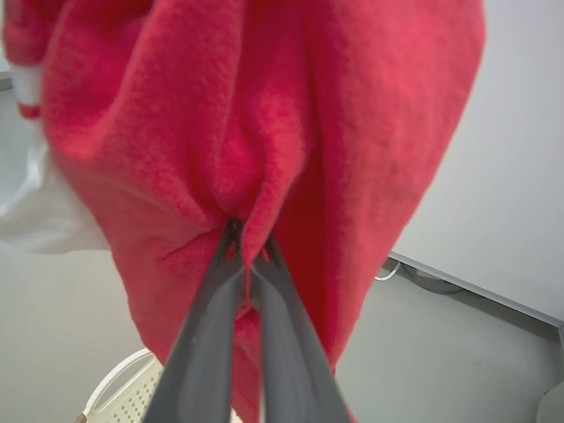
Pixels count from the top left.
**Question:** Depth estimate for the surface at 7,301, please. Report lengths in centimeters.
**Answer:** 57.3

**Question:** In this picture, how far from the camera is the surface at 8,335? Report lengths in centimeters.
**Answer:** 51.4

**Question:** Which is closer to the camera if you compare the surface at 521,294 and the surface at 439,401?
**Answer:** surface at 439,401

**Question:** Measure the surface at 7,301 to the surface at 503,232, straight line. Report lengths in centimeters.
**Answer:** 105.2

